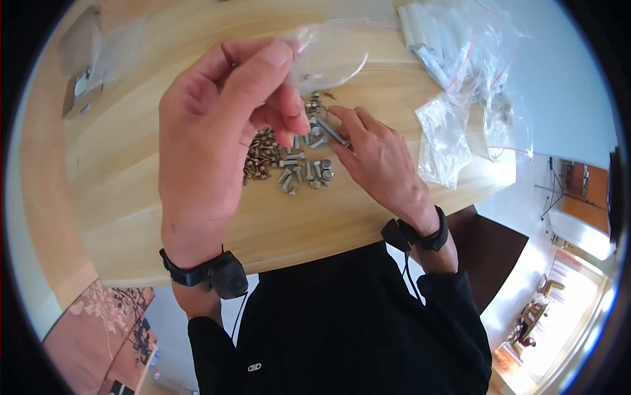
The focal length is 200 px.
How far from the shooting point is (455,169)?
0.309 m

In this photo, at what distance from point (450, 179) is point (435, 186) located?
38 millimetres

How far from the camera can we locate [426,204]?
0.217m

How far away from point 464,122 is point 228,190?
1.312 ft

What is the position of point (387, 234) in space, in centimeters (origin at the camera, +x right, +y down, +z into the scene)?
(10.5, 5.4, 27.6)

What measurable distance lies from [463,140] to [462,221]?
600mm

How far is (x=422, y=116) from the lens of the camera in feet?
0.876

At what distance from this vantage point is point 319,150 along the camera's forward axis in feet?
0.918

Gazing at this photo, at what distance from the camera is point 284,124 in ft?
0.362

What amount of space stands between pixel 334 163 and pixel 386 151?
0.094 metres

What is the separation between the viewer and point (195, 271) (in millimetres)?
158

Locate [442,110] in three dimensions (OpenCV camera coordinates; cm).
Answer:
(22.0, -15.0, 27.2)

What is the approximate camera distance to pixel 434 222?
228 mm

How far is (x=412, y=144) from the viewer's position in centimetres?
29.8

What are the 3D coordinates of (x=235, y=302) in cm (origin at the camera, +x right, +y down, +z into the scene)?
(-16.9, 22.3, 36.4)

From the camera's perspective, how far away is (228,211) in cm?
13.2

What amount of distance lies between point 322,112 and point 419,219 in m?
0.191
